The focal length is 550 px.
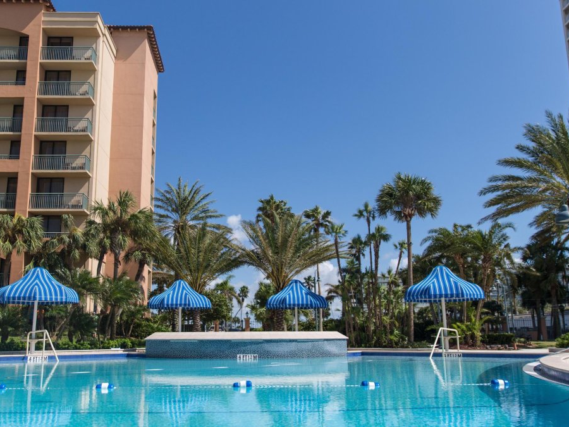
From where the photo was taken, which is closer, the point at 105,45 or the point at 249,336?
the point at 249,336

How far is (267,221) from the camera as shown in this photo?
28445 mm

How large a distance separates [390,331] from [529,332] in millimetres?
20198

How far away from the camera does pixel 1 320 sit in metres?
22.6

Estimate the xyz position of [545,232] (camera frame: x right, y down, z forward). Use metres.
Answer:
(13.37, 0.98, 29.08)

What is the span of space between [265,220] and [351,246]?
29.8 feet

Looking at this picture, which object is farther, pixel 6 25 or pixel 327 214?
pixel 327 214

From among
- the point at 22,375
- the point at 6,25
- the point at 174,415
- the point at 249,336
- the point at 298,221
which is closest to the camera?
the point at 174,415

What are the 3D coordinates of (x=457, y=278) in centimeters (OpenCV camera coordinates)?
(665, 249, 2165)

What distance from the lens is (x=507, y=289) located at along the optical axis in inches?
1651

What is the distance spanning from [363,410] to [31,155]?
29344mm

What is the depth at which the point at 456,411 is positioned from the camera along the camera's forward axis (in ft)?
28.5

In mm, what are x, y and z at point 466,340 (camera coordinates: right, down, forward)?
(9459, 6609, 29221)

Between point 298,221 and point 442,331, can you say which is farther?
point 298,221

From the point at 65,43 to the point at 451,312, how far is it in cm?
3437

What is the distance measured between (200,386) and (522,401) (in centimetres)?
640

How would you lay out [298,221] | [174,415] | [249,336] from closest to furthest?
[174,415], [249,336], [298,221]

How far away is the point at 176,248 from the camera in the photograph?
3141 centimetres

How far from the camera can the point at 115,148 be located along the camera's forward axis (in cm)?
3746

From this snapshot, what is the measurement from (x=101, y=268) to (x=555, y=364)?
25768 mm

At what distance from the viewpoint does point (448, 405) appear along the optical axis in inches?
367

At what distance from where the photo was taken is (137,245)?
105 feet

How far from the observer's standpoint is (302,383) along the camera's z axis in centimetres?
1269
